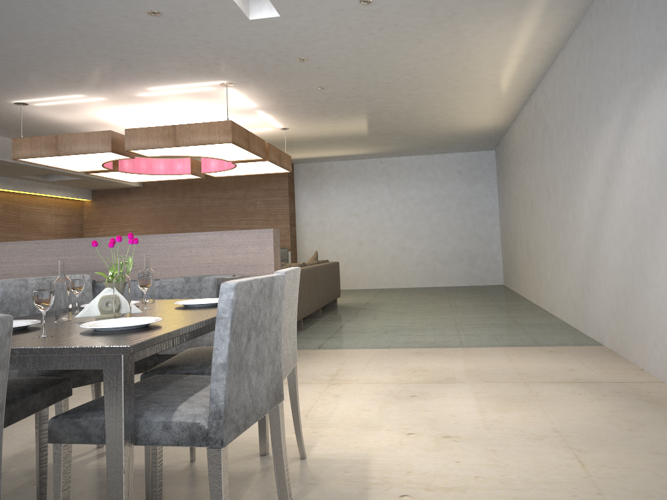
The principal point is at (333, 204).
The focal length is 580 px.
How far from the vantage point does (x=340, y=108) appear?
6976mm

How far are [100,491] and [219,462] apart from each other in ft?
3.32

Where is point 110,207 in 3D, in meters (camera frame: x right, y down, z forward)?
(-4.45, 0.05, 11.50)

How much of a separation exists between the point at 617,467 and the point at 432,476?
0.66 m

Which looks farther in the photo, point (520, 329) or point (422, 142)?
point (422, 142)

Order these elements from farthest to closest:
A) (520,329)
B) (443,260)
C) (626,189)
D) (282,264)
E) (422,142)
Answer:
1. (443,260)
2. (422,142)
3. (282,264)
4. (520,329)
5. (626,189)

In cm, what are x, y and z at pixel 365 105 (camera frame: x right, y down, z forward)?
(39, -119, 690)

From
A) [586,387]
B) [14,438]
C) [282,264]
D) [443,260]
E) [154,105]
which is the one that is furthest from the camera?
[443,260]

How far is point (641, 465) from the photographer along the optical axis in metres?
2.07

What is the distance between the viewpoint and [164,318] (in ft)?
5.89

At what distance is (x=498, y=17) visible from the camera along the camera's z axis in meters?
4.33

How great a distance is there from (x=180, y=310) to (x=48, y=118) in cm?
576

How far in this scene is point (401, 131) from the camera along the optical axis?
8.60 meters

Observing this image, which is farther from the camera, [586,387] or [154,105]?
[154,105]

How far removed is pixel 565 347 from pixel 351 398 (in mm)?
2042

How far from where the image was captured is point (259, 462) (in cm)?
226

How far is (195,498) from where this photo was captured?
1.96 m

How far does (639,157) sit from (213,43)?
3186 mm

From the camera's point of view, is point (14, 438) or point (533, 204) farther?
point (533, 204)

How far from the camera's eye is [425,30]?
14.9 ft

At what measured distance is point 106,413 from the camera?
4.25ft

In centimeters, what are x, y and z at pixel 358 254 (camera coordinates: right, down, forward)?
(48, 97, 1108)

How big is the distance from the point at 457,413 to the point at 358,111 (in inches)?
193
